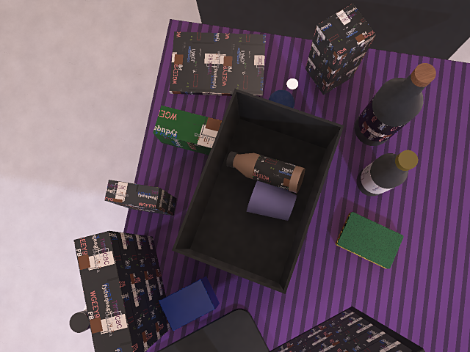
- please estimate depth for the cup at 271,201
Roughly is fine.
- About 34 inches
- Report the point-to-point distance between the cup at 271,201 and the box at 122,290. Roughly is fine.
- About 13 inches
- Is the box at 122,290 more in the foreground than pixel 131,156?
- Yes
- Pixel 216,66 is how far from pixel 129,180? Roughly is fine.
- About 31 inches
- what's the real distance pixel 222,274 to pixel 153,54
Roughly is fine.
- About 42 inches
